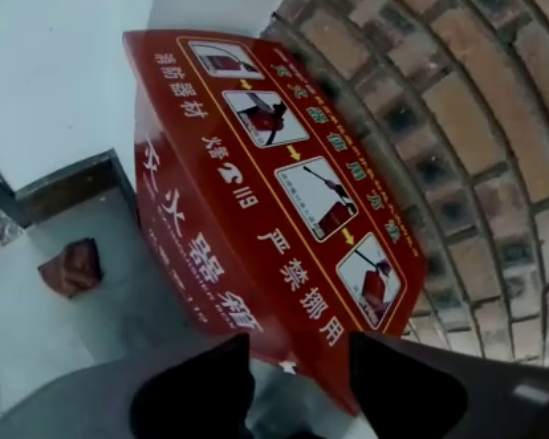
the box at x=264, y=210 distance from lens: 12.8 cm
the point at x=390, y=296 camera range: 14.7 cm
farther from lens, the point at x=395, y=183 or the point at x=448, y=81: The point at x=395, y=183
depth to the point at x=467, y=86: 13.3 cm
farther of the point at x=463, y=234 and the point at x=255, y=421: The point at x=255, y=421
